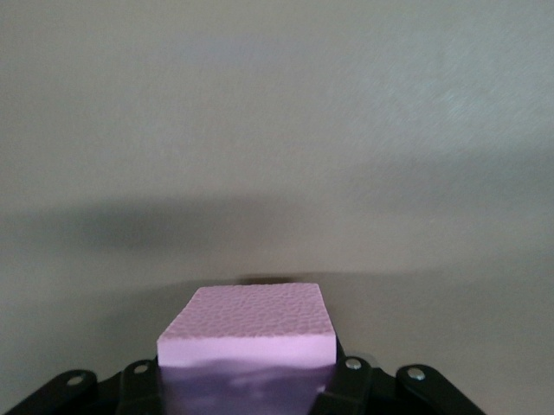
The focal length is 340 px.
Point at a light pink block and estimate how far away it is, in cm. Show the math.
Location: (273, 324)
Endpoints: (170, 325), (331, 325)
Size in the image = 331 - 170 = 161 px
Real size ≈ 5.8 cm
Distance = focal length × real size / size in the image = 340 × 5.8 / 161 = 12.2 cm
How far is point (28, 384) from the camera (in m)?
0.216
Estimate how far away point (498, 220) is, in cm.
17.7
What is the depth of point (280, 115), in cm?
17.9
